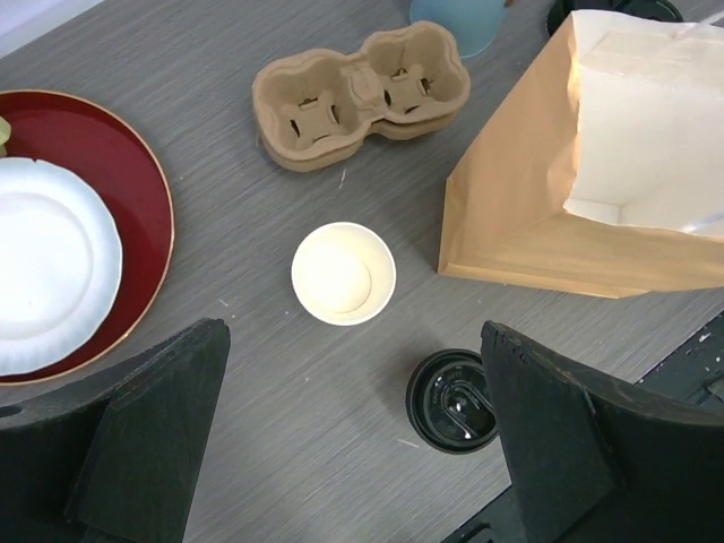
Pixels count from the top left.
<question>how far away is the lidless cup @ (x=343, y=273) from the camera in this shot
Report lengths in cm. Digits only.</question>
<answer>46.2</answer>
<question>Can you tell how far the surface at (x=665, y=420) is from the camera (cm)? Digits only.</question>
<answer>6.4</answer>
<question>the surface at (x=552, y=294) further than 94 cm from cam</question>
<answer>no</answer>
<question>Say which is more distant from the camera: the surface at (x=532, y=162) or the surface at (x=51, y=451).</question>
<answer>surface at (x=532, y=162)</answer>
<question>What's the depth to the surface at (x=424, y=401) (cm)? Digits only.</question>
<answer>36.3</answer>
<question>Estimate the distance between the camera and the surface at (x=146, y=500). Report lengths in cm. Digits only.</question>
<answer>9.2</answer>
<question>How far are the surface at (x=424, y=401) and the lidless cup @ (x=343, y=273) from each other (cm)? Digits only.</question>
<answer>16.0</answer>
